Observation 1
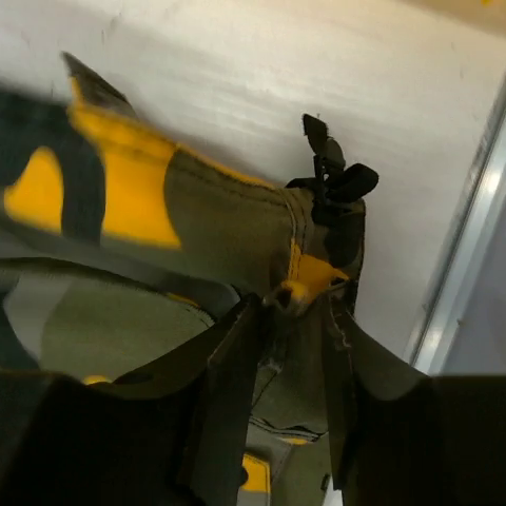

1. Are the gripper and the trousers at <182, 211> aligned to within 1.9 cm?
No.
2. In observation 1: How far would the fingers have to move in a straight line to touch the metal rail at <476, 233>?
11.7 cm.
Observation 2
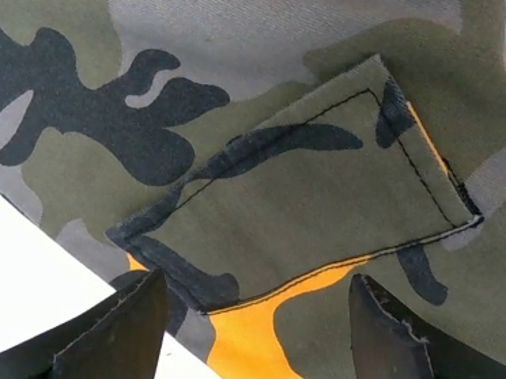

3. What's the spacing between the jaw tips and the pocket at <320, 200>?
3.9 cm.
